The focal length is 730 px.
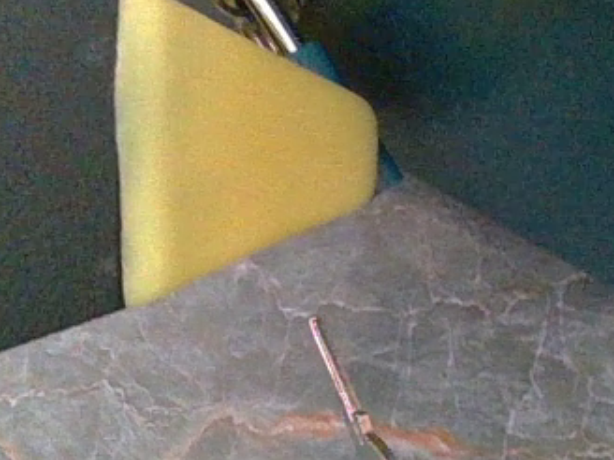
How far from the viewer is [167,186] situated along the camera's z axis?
0.083 meters

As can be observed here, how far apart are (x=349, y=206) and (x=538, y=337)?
0.068 metres

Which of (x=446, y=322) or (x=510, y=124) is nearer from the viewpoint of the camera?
(x=510, y=124)

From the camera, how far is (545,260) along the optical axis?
155mm

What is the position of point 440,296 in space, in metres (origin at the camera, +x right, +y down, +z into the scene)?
(0.032, 0.016, 0.170)

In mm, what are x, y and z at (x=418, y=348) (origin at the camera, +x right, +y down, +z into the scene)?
(26, 28, 169)

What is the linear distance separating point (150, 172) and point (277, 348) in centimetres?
12.1

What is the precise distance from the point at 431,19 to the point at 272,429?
0.409ft

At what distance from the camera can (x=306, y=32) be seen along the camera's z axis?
13.4 centimetres

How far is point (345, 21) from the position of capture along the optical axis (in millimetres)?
118

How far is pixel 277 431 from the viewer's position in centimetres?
18.7

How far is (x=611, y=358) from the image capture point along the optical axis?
0.138 meters

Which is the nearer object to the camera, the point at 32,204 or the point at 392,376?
the point at 32,204

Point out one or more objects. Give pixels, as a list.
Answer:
- key [339, 378]

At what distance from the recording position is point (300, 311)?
197 millimetres

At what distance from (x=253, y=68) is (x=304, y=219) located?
21 mm

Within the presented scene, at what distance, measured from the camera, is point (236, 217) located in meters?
0.090

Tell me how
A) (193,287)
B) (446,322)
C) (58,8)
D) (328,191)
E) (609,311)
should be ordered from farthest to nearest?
(193,287) > (446,322) > (609,311) > (328,191) > (58,8)
